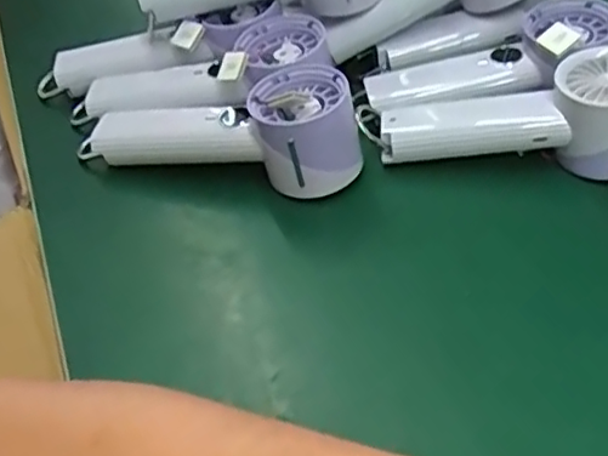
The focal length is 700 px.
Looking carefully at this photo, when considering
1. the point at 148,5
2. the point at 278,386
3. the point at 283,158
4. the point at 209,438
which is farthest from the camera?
the point at 148,5

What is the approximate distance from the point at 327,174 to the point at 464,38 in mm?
172

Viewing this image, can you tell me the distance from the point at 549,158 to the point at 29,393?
0.339m

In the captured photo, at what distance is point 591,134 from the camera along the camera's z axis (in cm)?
41.7

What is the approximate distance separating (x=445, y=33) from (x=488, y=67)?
0.213 feet

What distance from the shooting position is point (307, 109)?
42.4 cm

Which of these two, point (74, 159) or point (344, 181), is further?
point (74, 159)

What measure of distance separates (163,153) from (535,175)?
24.5cm

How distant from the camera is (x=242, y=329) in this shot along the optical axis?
378 mm

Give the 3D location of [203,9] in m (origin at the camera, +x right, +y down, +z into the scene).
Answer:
(-0.072, -0.157, 0.498)

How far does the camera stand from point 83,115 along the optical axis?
1.667 ft

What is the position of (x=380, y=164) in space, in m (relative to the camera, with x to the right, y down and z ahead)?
(0.051, -0.043, 0.468)

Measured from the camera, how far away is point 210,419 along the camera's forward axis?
0.873 feet

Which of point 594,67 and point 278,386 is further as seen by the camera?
point 594,67

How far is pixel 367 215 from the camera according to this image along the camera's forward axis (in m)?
0.440

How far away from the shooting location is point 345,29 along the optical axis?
498 mm

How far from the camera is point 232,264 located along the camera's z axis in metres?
0.412

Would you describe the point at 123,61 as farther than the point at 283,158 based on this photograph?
Yes

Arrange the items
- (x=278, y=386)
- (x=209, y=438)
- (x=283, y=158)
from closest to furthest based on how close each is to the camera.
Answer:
(x=209, y=438)
(x=278, y=386)
(x=283, y=158)

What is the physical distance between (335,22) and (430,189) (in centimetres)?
14.8

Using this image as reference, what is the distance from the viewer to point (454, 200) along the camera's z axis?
44.4cm

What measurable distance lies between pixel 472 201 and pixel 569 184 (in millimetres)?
66

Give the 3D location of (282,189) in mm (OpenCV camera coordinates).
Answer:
(-14, -25, 447)
